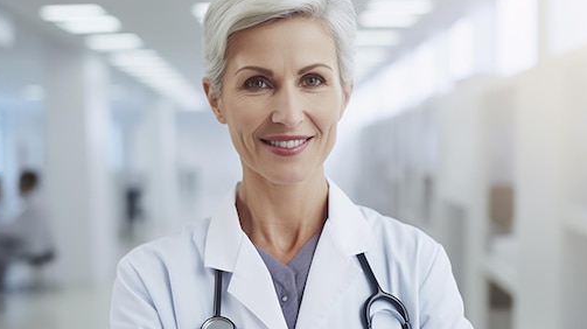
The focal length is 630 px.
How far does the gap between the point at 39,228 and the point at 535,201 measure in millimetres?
4324

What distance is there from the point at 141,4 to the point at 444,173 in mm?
1944

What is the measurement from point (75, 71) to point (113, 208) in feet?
10.0

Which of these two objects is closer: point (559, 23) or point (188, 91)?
point (559, 23)

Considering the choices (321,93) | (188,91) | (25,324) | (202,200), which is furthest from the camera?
(202,200)

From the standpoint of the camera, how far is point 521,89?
2446 millimetres

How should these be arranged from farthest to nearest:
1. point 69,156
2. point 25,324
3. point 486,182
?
point 69,156
point 25,324
point 486,182

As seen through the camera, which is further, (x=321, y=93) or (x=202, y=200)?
(x=202, y=200)

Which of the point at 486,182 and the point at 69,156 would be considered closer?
the point at 486,182

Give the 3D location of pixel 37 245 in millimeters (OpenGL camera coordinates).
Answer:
(-2198, -697, -5338)

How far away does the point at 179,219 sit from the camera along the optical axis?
10.6 meters

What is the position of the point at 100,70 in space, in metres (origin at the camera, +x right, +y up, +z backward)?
(-1.88, 0.91, -6.10)

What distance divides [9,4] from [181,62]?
1811 millimetres

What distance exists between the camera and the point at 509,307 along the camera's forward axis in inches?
131

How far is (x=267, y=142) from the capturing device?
0.97 metres

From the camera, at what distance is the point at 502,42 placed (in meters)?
3.67

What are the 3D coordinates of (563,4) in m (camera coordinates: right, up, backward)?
(0.95, 0.57, -2.27)

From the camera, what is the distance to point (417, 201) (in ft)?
15.0

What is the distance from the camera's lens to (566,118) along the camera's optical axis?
2.13 meters

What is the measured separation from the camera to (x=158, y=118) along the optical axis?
35.2 ft

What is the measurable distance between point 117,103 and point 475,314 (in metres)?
10.1

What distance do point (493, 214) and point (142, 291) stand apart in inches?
98.1

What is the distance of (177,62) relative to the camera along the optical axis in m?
5.50
